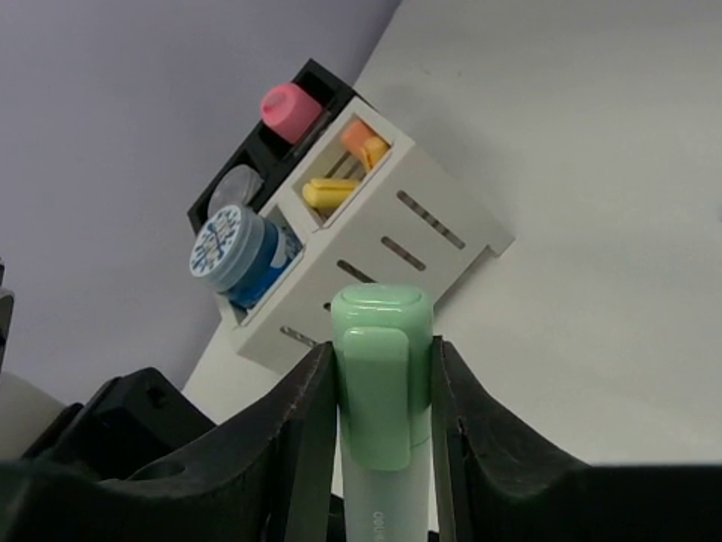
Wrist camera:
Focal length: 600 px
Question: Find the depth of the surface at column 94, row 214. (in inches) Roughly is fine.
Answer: roughly 25 inches

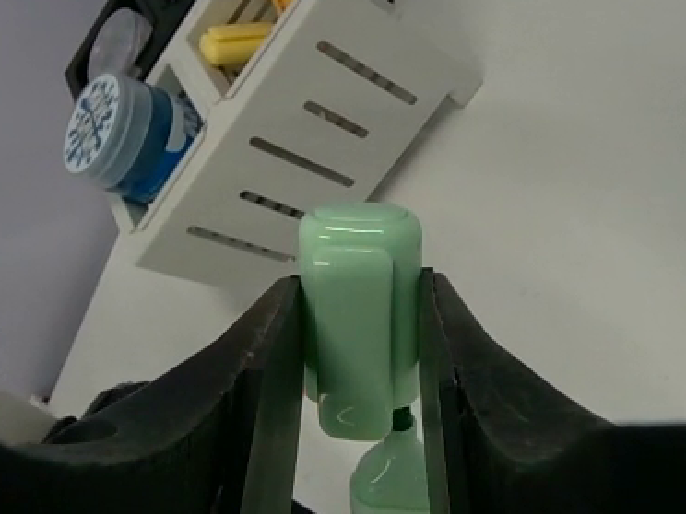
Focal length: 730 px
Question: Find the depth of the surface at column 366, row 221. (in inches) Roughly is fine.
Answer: roughly 5 inches

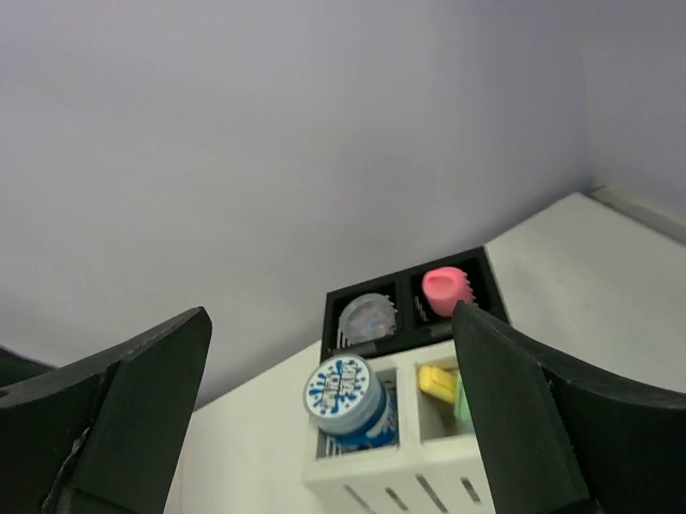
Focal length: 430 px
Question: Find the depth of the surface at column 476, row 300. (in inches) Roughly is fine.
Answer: roughly 16 inches

